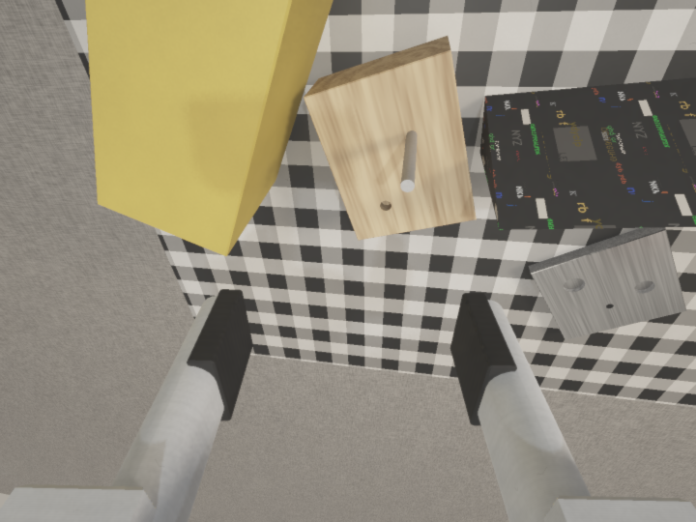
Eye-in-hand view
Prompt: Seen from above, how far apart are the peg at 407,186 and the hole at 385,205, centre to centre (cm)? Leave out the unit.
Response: 4.1

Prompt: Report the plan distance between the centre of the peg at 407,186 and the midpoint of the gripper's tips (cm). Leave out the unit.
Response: 2.9

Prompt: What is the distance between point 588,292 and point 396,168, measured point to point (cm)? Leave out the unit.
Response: 16.4

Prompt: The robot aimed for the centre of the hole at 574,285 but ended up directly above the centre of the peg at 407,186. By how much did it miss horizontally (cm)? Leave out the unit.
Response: 15.7

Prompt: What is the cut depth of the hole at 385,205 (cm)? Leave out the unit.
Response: 0.6

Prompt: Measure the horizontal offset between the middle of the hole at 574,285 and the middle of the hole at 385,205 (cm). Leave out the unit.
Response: 14.3

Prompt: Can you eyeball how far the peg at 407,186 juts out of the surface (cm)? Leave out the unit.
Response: 4.9

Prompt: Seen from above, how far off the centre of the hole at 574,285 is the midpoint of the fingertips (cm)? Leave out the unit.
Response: 15.3

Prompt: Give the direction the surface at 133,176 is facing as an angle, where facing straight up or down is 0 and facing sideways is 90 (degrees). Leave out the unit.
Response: 0

